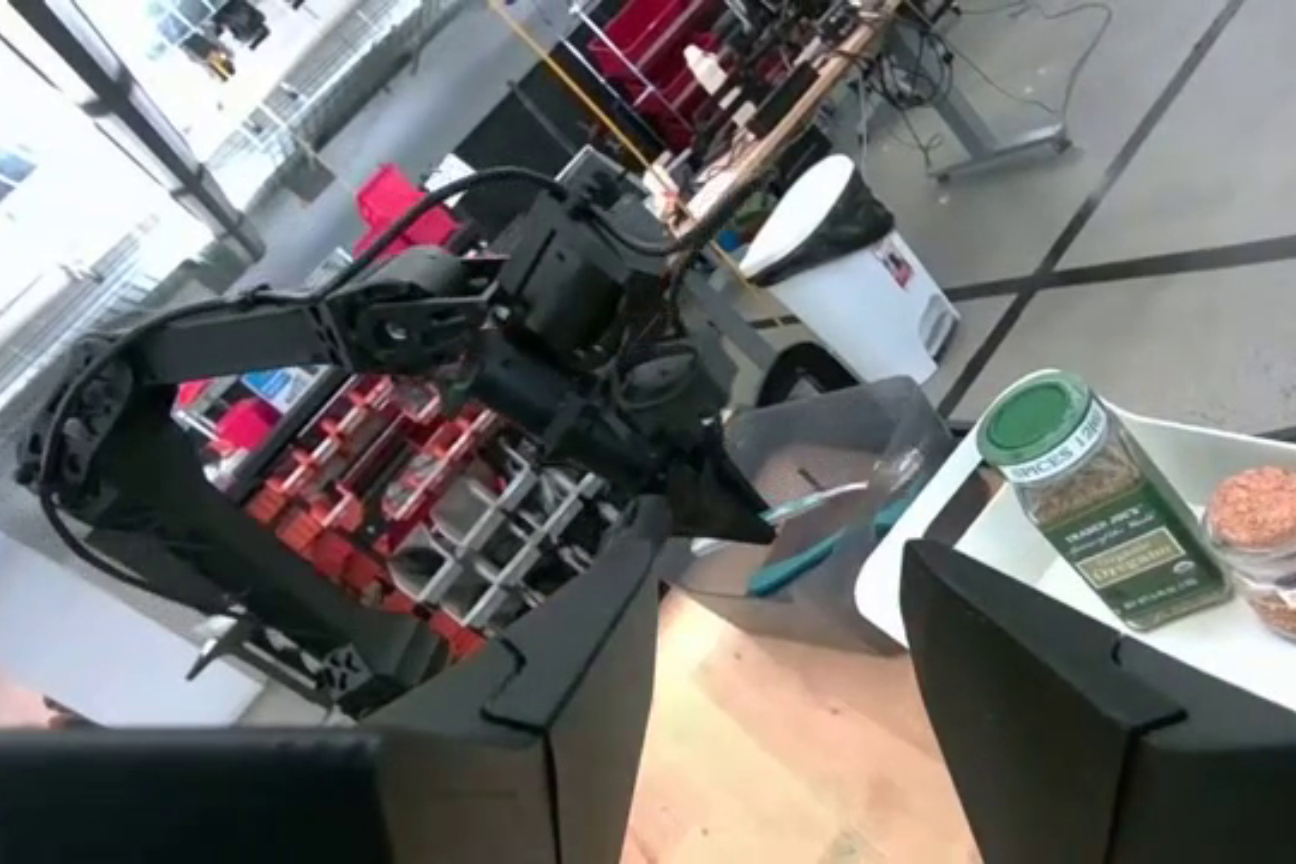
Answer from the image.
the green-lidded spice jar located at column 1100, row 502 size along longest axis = 11.1 centimeters.
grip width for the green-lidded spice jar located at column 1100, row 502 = 4.5 centimeters.
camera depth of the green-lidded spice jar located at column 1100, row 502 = 27.6 centimeters.
